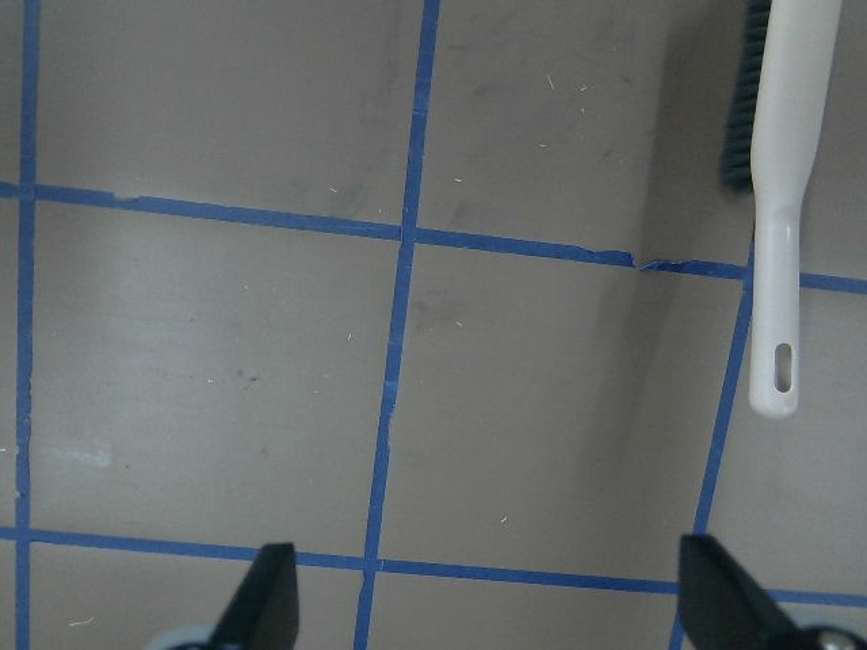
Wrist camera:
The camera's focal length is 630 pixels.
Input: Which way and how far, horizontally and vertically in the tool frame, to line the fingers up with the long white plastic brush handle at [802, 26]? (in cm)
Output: Shift 19.0 centimeters right and 20.4 centimeters up.
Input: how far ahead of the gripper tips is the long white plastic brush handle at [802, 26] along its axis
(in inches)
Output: Roughly 8.3 inches.
